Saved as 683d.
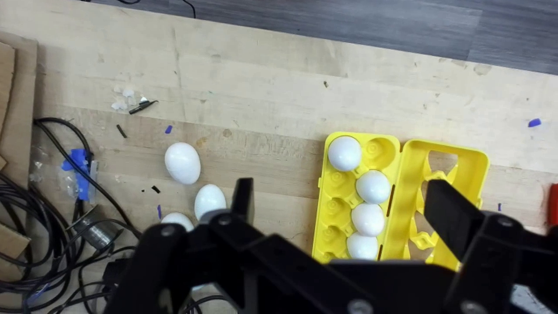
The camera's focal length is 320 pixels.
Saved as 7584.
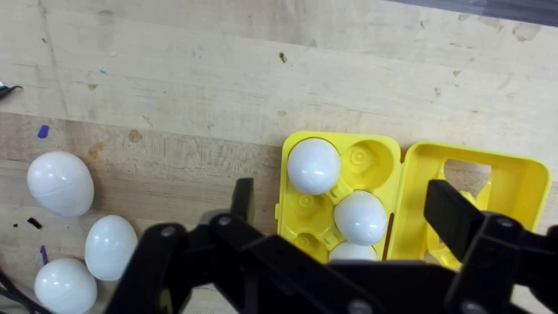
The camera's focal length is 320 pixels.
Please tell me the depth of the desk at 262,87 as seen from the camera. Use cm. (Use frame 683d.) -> 43.6
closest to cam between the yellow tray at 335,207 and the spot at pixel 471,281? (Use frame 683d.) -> spot at pixel 471,281
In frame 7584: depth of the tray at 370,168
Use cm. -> 30.3
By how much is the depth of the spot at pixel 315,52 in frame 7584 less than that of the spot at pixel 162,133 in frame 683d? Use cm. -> 18.0
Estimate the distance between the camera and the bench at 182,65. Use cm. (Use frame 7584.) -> 27.9
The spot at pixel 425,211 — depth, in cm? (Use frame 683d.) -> 16.2
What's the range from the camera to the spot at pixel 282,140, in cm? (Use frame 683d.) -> 46.1
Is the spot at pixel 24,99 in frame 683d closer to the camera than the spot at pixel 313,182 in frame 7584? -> no
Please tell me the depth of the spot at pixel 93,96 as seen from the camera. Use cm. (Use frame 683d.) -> 43.9
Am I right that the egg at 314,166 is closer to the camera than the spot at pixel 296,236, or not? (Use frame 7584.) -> yes
